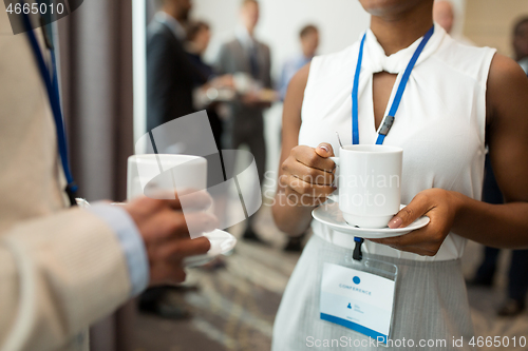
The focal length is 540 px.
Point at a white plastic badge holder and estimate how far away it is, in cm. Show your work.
Pixel: (360, 296)
Edge pixels: (327, 262), (391, 334)
Size in pixels = √((391 − 327)² + (334 − 262)²) = 96 px
Physical size ≈ 13.4 cm
Depth = focal length × physical size ÷ size in pixels = 540 × 13.4 ÷ 96 = 75.4 cm
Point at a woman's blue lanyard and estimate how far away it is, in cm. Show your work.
Pixel: (388, 118)
Edge pixels: (354, 257), (432, 27)
Size in pixels = √((432 − 354)² + (257 − 27)²) = 243 px
Physical size ≈ 33.0 cm
Depth = focal length × physical size ÷ size in pixels = 540 × 33.0 ÷ 243 = 73.3 cm
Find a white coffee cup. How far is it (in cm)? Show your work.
Pixel: (369, 183)
Edge pixels: (366, 227), (371, 145)
Size in pixels = √((371 − 366)² + (227 − 145)²) = 82 px
Physical size ≈ 9.8 cm
Depth = focal length × physical size ÷ size in pixels = 540 × 9.8 ÷ 82 = 64.5 cm
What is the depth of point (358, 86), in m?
0.776
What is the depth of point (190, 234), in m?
0.506
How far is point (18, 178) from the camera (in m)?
0.496
